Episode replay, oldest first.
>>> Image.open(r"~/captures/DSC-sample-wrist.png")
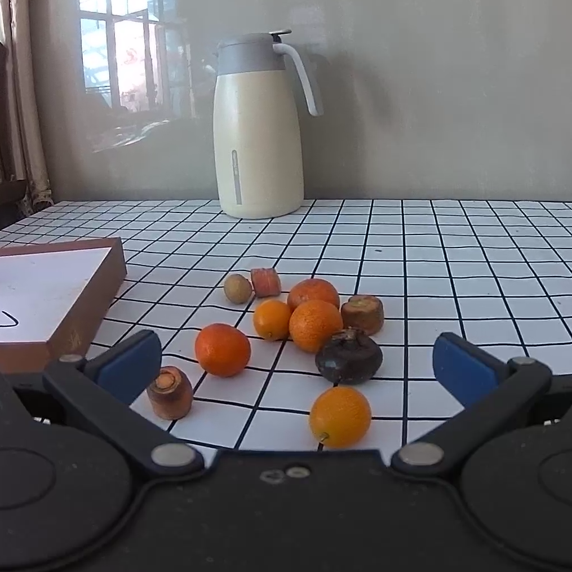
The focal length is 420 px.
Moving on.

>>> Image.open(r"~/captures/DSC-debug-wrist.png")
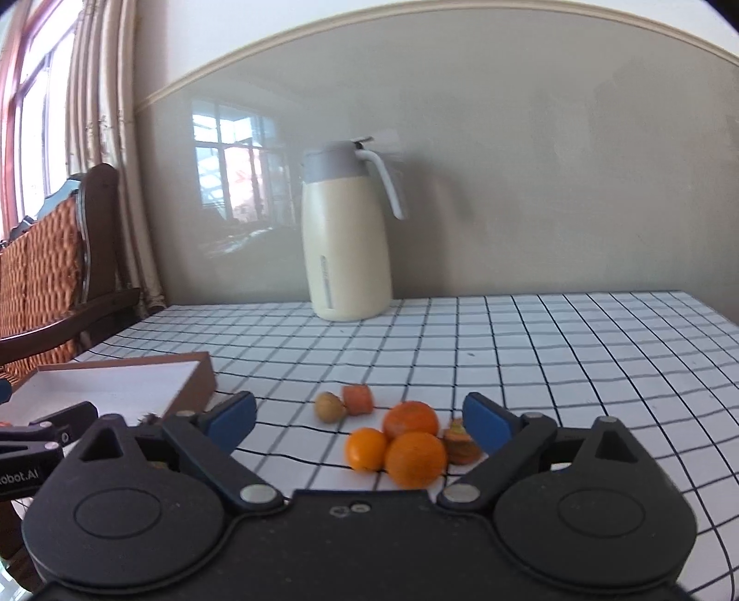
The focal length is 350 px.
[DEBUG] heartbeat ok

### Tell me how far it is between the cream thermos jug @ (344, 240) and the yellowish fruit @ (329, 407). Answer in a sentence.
My estimate is 280 mm.

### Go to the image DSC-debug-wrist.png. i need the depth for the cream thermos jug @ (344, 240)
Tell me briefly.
Somewhere near 498 mm.

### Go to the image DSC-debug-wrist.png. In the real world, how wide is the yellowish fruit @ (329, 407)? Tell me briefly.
Close to 30 mm.

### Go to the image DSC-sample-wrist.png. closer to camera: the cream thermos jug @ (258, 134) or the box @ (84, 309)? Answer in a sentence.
The closer one is the box.

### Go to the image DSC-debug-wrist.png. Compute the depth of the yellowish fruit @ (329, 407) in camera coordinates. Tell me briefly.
Maybe 291 mm.

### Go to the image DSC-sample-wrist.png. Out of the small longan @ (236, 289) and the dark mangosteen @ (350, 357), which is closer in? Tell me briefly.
Going with the dark mangosteen.

